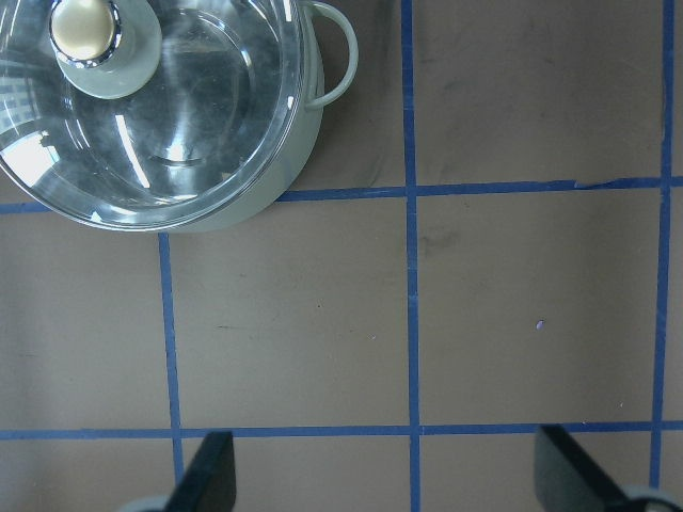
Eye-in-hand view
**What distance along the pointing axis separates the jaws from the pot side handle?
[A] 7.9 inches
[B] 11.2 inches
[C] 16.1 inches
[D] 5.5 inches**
A

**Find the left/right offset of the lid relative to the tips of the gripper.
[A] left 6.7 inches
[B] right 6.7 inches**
A

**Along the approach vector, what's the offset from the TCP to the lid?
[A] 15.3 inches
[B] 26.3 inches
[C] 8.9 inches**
C

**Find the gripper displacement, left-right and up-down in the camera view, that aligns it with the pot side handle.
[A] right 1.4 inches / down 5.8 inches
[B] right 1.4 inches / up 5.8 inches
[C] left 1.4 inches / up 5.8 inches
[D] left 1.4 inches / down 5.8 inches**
C

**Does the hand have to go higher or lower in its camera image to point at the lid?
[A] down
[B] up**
B

